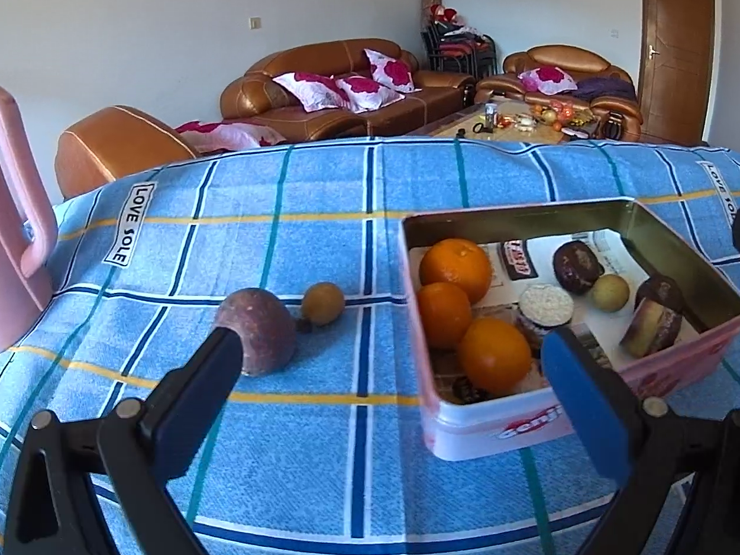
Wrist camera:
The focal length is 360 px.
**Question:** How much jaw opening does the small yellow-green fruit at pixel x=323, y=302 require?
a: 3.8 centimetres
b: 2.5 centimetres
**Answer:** b

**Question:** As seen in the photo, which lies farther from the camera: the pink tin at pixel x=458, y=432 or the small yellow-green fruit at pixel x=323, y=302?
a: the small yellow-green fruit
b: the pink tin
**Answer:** a

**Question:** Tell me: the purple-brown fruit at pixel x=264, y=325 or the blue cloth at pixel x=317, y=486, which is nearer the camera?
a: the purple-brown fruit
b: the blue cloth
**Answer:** b

